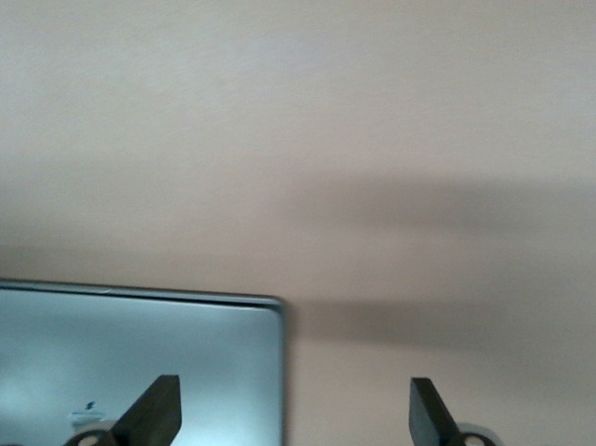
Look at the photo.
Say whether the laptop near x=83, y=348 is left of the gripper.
Yes
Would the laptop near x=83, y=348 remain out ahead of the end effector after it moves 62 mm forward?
Yes
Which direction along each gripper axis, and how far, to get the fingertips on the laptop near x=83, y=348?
Left 167 mm, down 32 mm, forward 122 mm
